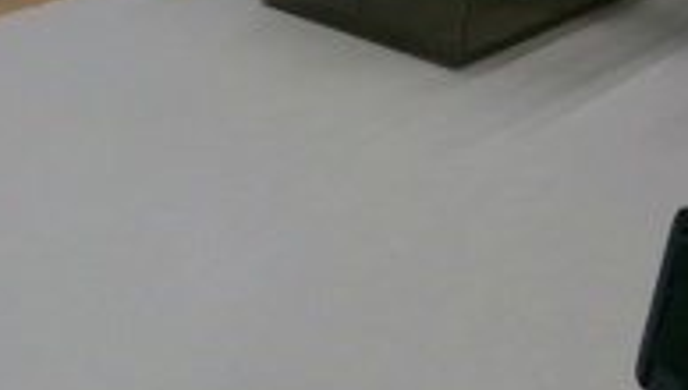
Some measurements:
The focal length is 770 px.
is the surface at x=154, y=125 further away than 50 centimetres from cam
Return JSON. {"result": false}
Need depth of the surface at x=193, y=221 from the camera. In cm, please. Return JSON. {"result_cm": 25.3}
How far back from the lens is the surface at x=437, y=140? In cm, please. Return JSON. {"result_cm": 30.7}
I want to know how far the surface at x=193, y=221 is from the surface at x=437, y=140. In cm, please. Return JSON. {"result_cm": 10.4}
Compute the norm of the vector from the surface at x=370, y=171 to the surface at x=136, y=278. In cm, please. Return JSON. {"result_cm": 9.8}
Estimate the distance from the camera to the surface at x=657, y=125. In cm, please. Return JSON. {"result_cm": 32.1}
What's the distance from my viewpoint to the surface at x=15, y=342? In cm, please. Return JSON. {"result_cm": 19.9}
